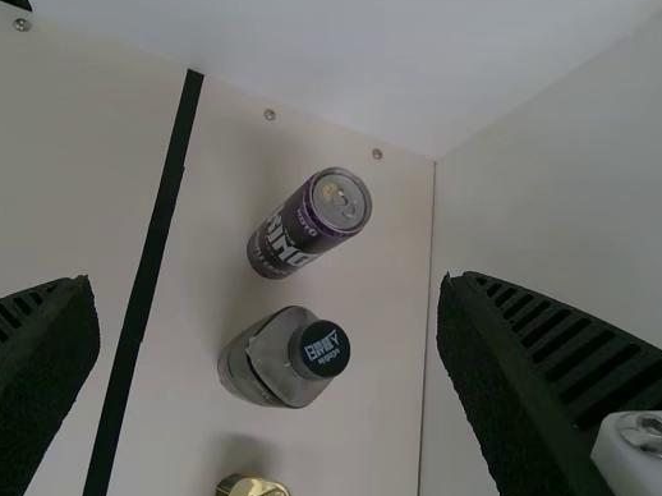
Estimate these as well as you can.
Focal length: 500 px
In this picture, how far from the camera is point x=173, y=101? 20.2 in.
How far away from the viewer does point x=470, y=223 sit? 22.0 in.
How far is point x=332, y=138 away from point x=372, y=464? 14.2 in.
